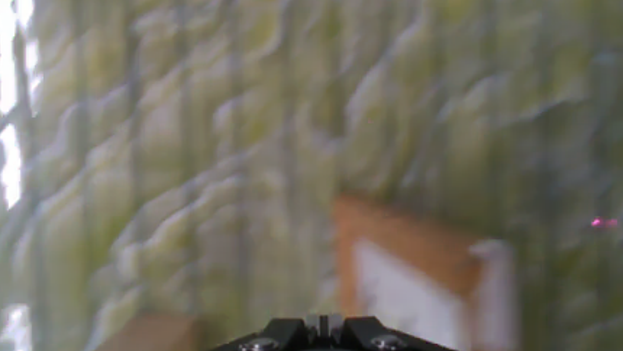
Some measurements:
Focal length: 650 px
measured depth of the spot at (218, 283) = 21 inches
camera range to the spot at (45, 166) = 21 inches
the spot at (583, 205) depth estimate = 20 inches
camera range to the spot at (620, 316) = 20 inches
